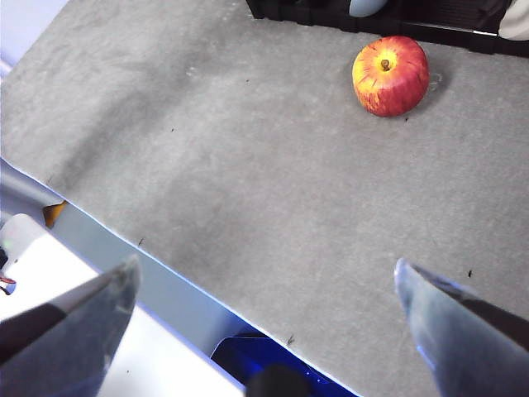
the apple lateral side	right
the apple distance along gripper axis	249 mm
